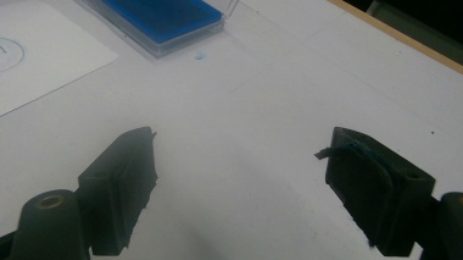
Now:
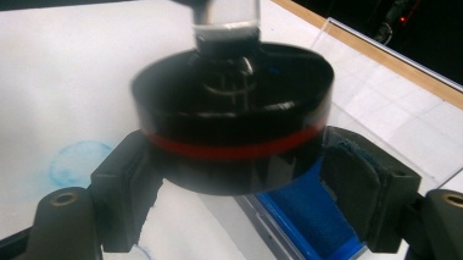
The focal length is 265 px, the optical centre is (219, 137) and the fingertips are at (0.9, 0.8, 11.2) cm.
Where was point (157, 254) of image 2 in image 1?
[26, 43]
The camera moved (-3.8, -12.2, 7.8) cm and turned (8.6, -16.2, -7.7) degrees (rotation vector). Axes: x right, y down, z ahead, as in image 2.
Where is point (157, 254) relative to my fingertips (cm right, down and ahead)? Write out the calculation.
In image 1: (26, 43)
Lens distortion: small
With the camera's turn undone = (26, 43) rotated by (-8.6, 16.2, 7.7) degrees = (137, 79)
Disparity in y = 79 - 254 = -175 px
Pixels from centre = 79 - 137 = -58 px
Depth = (focal length · move down - pixels from centre · move ahead) / disparity = (265 · (-12.2) - (-58) · 7.8) / (-175) = (-3233 - (-452.4)) / (-175) = -2780.6 / (-175) = 15.9 cm
Right of the camera = (x - centre x) · depth / focal length = (157 - 219) · 15.9 / 265 = -3.7 cm
Down from the camera = (y - centre y) · depth / focal length = (254 - 137) · 15.9 / 265 = 7.0 cm
Offset = (right, down, depth) - fingertips = (-3.7, 7.0, 15.9) - (0.9, 0.8, 11.2) = (-4.6, 6.2, 4.7) cm
Between the fingers? no
